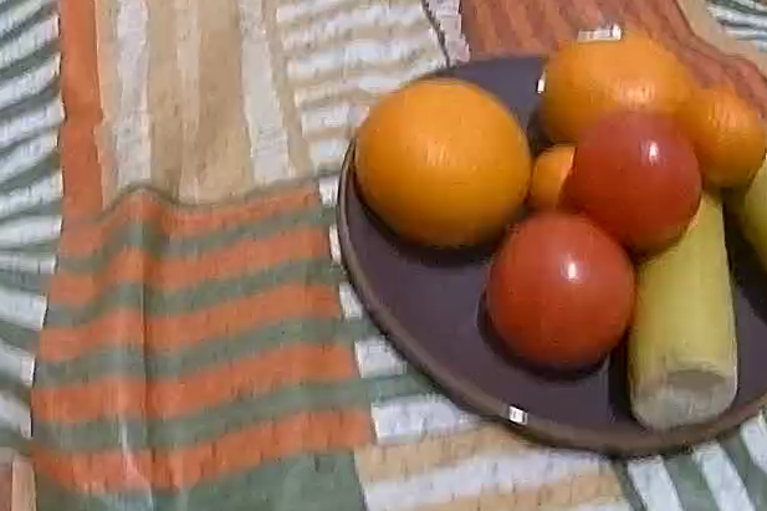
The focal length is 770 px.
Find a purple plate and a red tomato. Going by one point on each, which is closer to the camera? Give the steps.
Purple plate: at (425, 297), depth ≈ 26.7 cm
Red tomato: at (563, 286), depth ≈ 22.6 cm
Compare the depths: 22.6 < 26.7
Closer: red tomato
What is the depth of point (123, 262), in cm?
26.7
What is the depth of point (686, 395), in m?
0.22
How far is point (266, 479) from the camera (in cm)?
23.2
